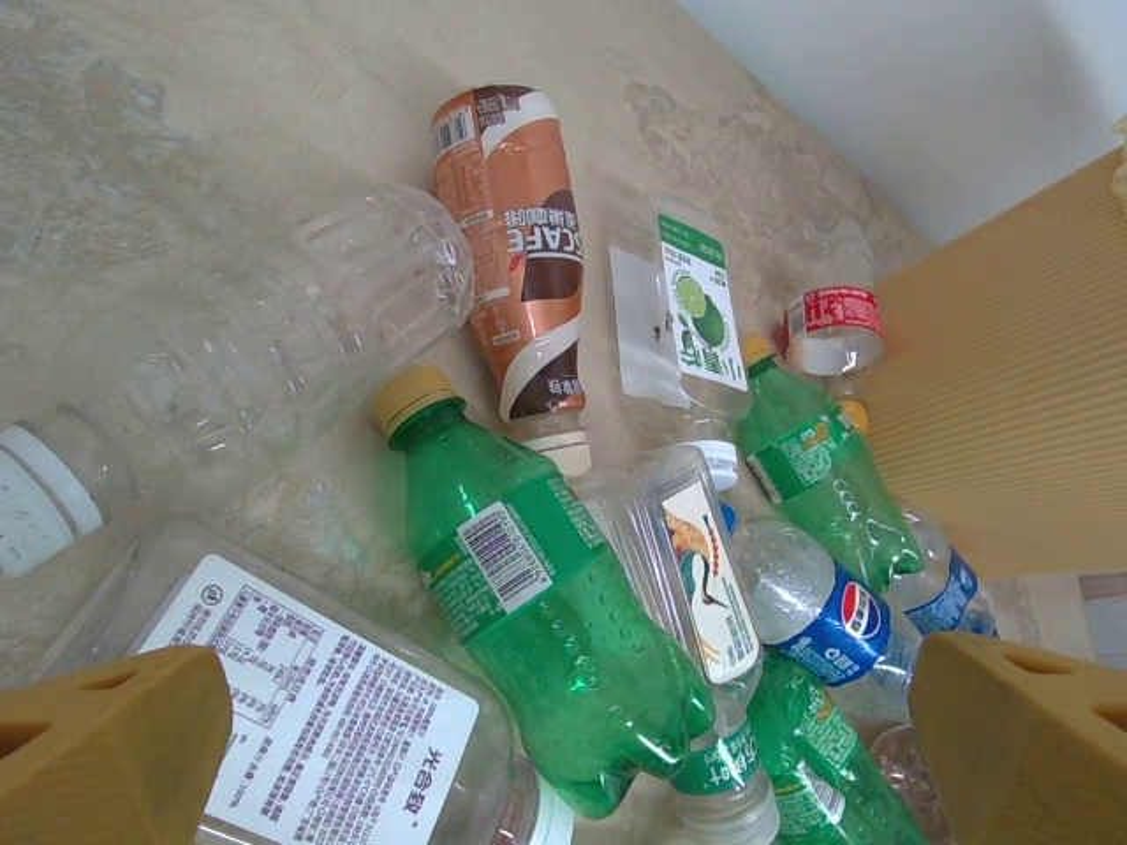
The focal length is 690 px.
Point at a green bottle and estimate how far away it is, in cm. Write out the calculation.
Location: (608, 699)
Opposite edges: (456, 631), (599, 531)
Size in pixels = √((599 - 456)² + (631 - 531)²) = 174 px
Physical size ≈ 5.7 cm
Distance from the camera = focal length × physical size / size in pixels = 690 × 5.7 / 174 = 22.6 cm
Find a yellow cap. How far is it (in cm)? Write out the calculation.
Location: (416, 388)
Opposite edges: (375, 417), (445, 375)
Size in pixels = √((445 - 375)² + (417 - 375)²) = 82 px
Physical size ≈ 2.9 cm
Distance from the camera = focal length × physical size / size in pixels = 690 × 2.9 / 82 = 24.4 cm
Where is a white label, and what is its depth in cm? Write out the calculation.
Location: (726, 638)
Opposite edges: (680, 492), (738, 677)
Size in pixels = √((738 - 680)² + (677 - 492)²) = 194 px
Physical size ≈ 7.5 cm
Distance from the camera = focal length × physical size / size in pixels = 690 × 7.5 / 194 = 26.7 cm
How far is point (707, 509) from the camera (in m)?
0.270
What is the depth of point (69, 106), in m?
0.230
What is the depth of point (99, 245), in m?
0.223
